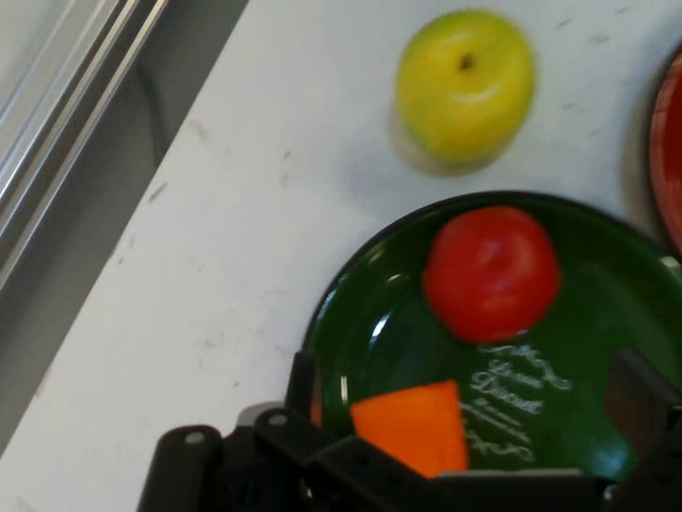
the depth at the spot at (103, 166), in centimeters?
64.6 cm
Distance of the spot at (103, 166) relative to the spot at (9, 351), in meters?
0.198 m
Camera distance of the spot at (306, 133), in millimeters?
459 mm
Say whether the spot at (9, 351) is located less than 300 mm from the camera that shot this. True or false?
false
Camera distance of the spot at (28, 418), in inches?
17.7 in
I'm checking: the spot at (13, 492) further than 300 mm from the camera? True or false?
true
